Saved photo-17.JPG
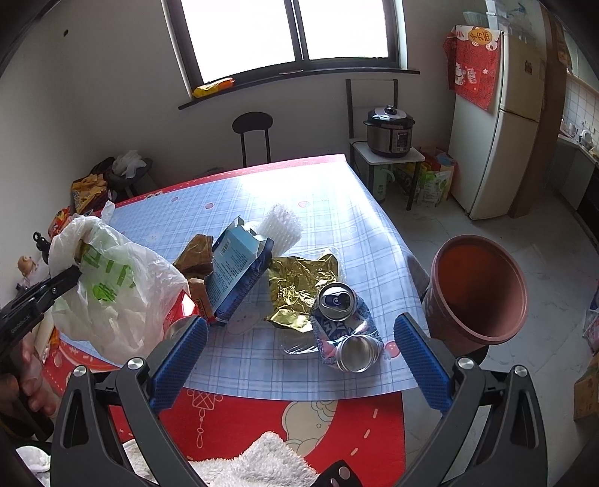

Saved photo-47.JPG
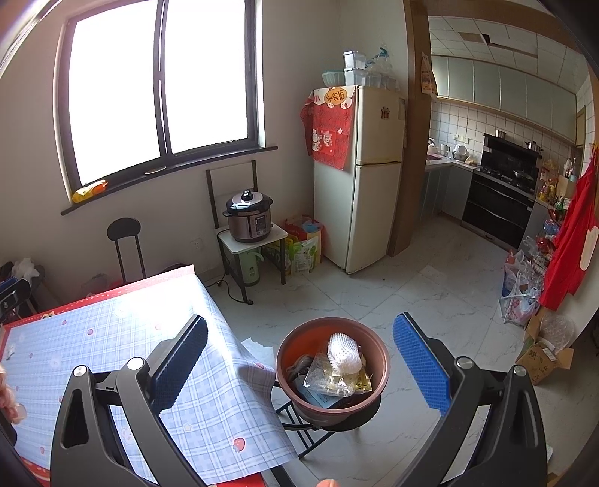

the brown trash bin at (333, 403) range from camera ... 17 inches
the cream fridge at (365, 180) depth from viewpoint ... 53 inches
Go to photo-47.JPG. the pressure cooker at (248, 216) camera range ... 50 inches
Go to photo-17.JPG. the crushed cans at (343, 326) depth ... 12 inches
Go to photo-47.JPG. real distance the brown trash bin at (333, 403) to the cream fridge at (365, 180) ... 49 inches
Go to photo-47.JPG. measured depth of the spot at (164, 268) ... 58 inches
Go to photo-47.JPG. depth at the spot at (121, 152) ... 41 inches
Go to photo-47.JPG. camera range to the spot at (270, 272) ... 71 inches
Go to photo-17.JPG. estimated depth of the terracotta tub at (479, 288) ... 18 inches
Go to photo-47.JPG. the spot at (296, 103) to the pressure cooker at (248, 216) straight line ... 37 inches
